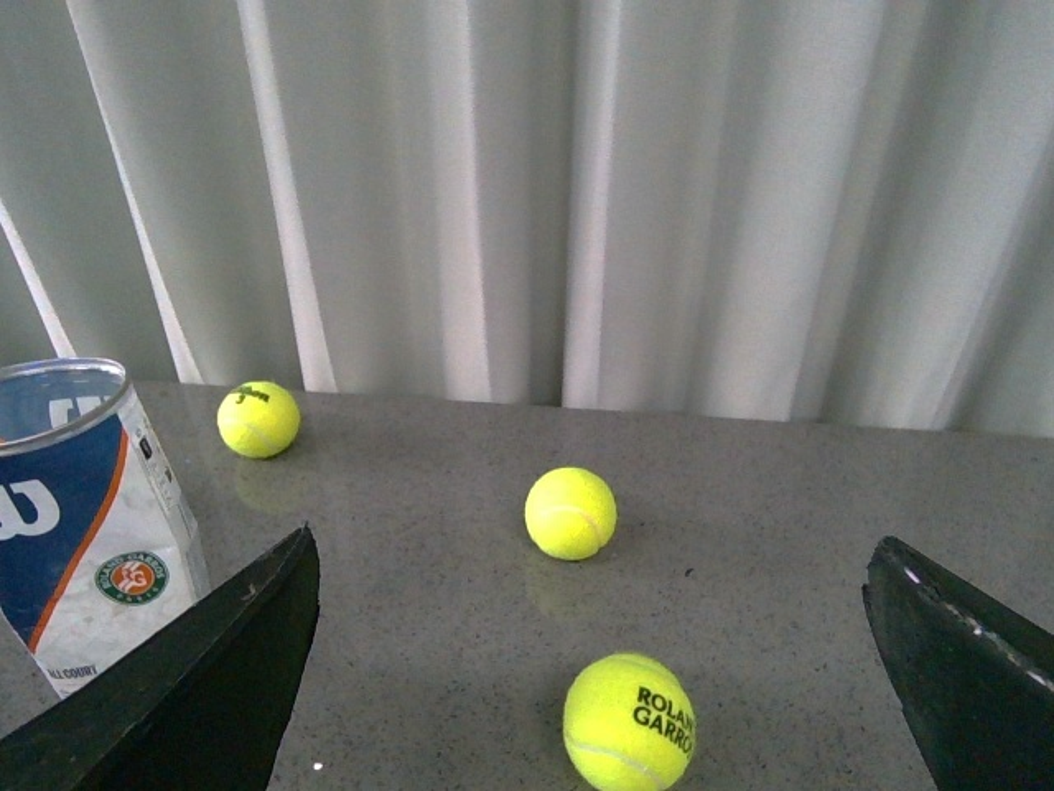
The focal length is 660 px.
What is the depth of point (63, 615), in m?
0.273
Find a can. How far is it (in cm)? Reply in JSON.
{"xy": [101, 542], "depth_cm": 26.5}
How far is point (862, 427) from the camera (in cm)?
67.3
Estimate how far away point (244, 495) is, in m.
0.551
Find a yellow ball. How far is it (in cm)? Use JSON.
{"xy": [628, 709], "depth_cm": 30.5}
